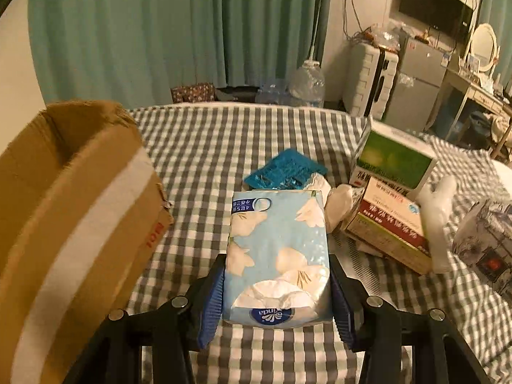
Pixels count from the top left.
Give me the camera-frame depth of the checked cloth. 5.7 in.
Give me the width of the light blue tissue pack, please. 1.9 in.
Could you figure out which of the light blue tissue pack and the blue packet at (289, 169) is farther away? The blue packet.
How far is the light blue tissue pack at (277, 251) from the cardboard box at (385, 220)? 5.4 in.
